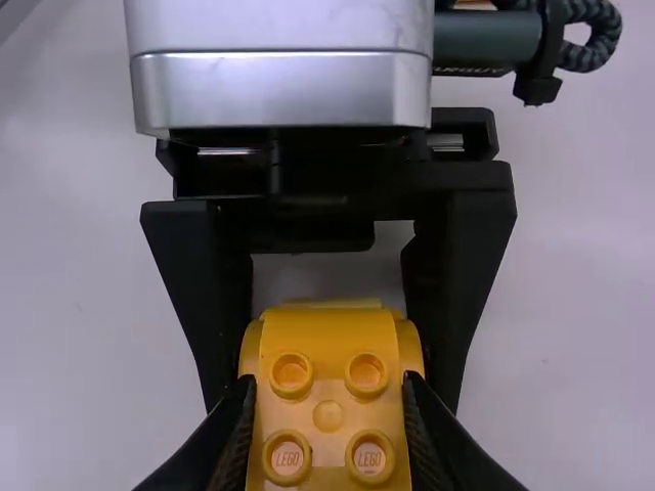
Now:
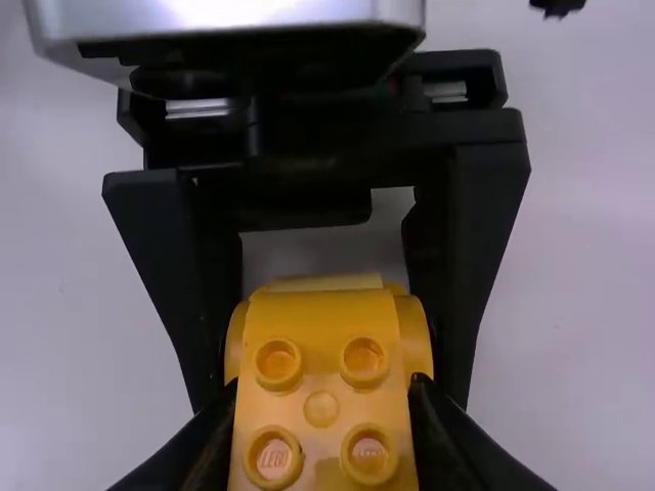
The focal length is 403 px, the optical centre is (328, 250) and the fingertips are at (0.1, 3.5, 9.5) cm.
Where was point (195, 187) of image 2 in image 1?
[219, 214]
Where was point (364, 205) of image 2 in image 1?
[369, 236]
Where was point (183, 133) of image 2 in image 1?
[210, 166]
